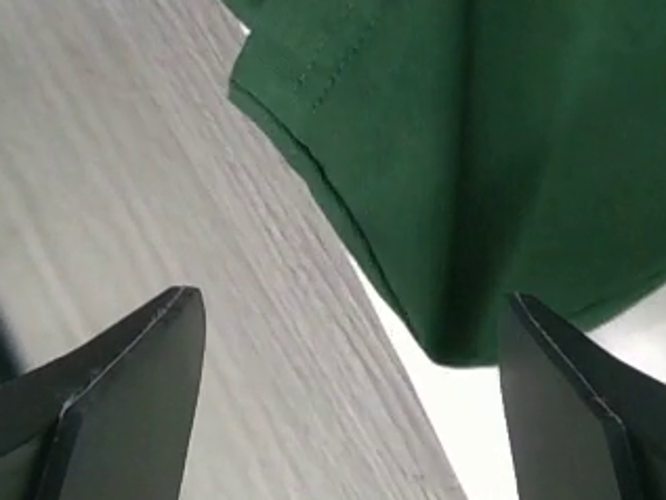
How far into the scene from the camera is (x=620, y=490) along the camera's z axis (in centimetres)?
7.9

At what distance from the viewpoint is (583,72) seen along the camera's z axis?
16.6 centimetres

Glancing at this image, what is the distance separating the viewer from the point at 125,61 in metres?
0.250

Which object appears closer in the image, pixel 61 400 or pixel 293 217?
pixel 61 400

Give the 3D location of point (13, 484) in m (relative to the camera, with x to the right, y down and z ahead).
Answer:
(-0.027, 0.020, 0.072)

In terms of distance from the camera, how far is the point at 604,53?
0.163 m

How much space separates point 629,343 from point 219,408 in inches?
4.75

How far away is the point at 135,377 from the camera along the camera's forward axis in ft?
0.352

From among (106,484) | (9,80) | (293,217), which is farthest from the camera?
(9,80)

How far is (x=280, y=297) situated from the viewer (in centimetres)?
23.0

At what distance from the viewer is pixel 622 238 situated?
16.6 cm

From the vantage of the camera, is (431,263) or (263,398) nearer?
(431,263)

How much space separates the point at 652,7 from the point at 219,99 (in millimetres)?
122

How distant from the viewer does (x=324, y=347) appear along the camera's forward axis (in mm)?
225

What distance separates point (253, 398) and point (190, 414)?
0.319 feet

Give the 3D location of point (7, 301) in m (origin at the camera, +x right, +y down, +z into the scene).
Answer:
(-0.113, 0.018, 0.290)

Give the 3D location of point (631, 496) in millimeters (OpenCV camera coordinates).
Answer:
(28, 23, 77)

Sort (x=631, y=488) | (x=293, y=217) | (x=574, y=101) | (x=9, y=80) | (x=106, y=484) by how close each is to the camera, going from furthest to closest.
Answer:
(x=9, y=80)
(x=293, y=217)
(x=574, y=101)
(x=106, y=484)
(x=631, y=488)

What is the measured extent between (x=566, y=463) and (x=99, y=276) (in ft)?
0.641

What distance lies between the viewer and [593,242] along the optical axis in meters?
0.169

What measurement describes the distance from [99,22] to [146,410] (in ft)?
0.576

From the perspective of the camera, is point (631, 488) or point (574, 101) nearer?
point (631, 488)

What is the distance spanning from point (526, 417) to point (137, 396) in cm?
5.6
